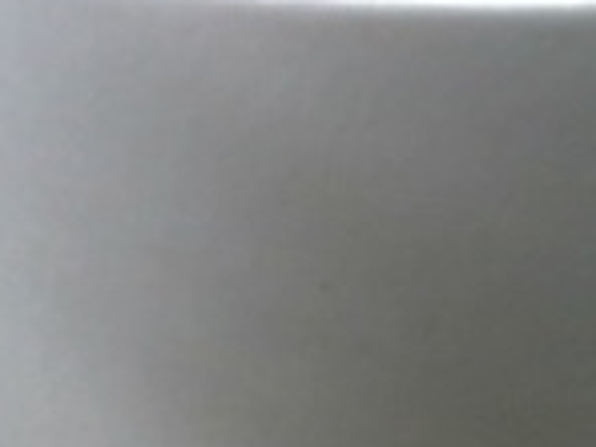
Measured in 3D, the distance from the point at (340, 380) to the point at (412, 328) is 0.5 centimeters.
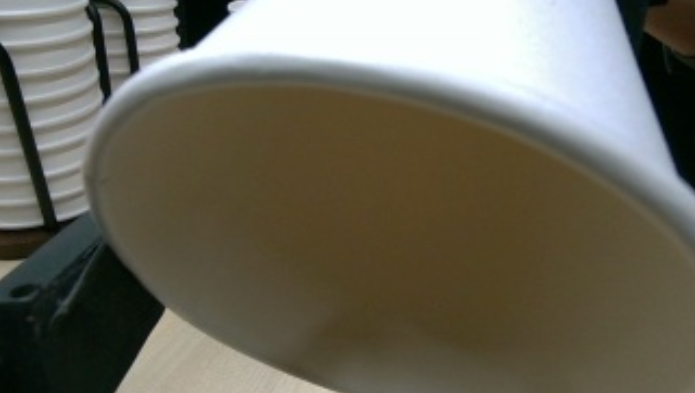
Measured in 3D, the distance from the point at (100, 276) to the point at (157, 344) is 17.0 centimeters.
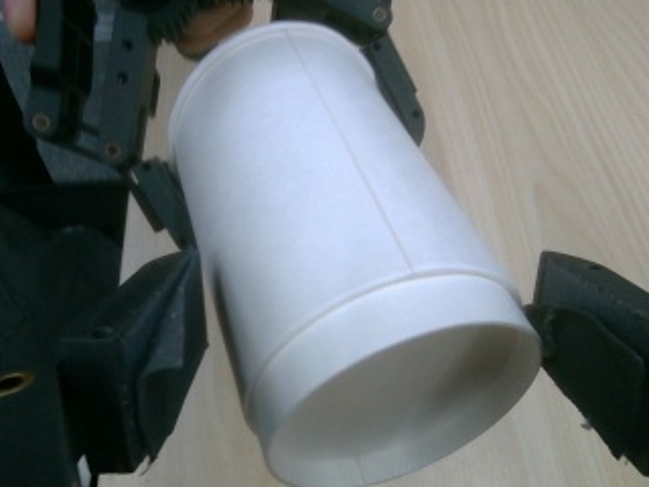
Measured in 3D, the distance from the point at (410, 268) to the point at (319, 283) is 1.8 centimeters.
